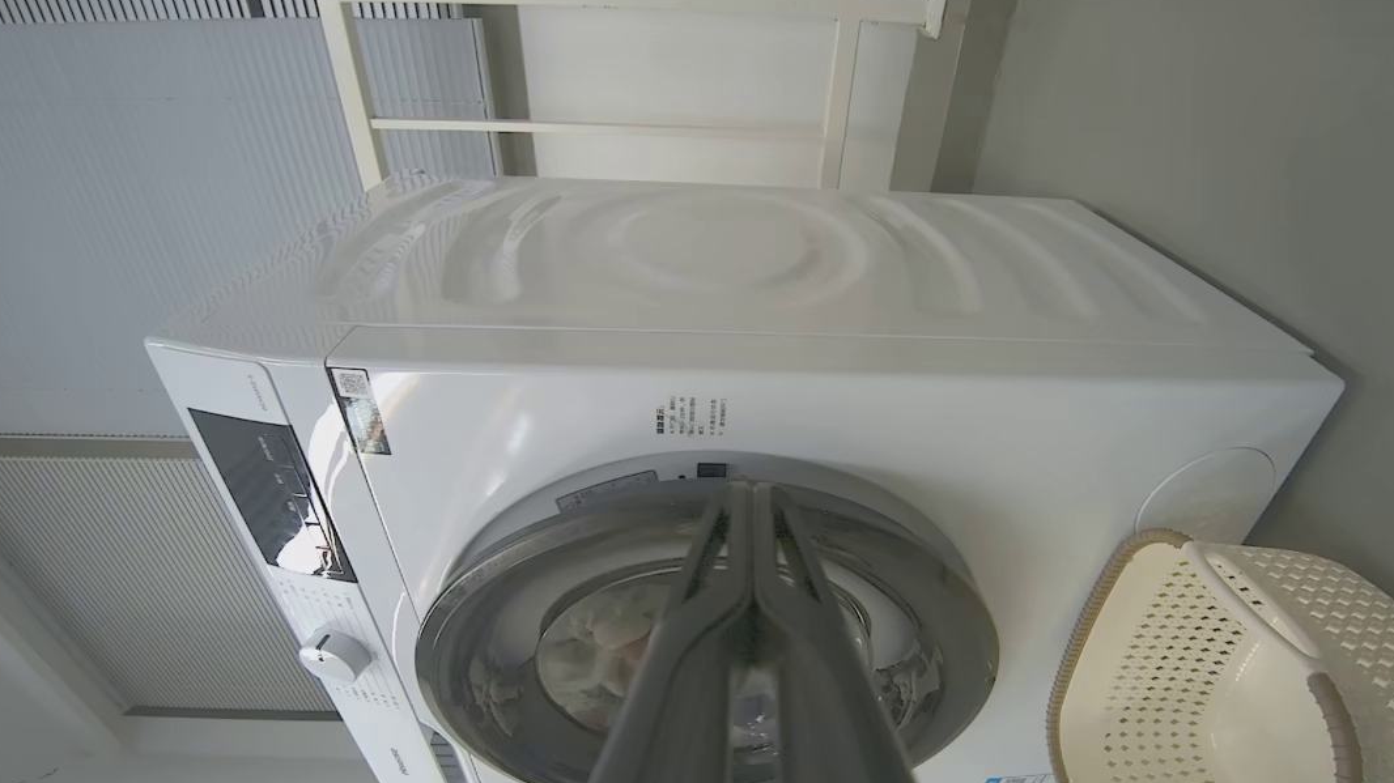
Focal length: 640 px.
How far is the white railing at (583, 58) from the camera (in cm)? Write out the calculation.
Actual size ≈ 80.3 cm
Endpoints: (330, 58), (855, 58)
Size in pixels = 855 - 330 = 525 px
Depth = focal length · actual size / size in pixels = 640 · 80.3 / 525 = 97.9 cm
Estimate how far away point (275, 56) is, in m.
1.031
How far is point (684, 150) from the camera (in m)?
1.164
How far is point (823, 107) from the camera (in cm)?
113.5
